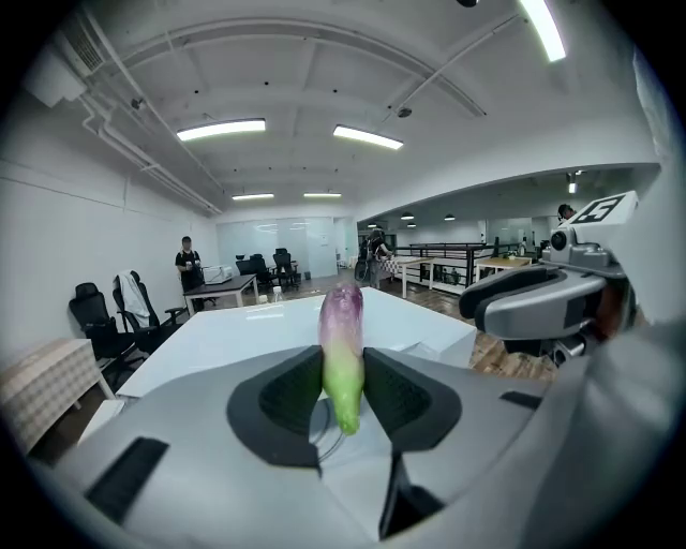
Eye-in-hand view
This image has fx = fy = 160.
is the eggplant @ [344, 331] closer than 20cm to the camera yes
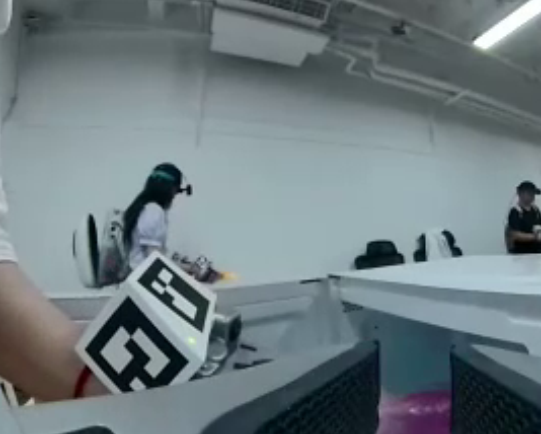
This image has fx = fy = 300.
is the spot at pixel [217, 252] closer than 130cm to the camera no
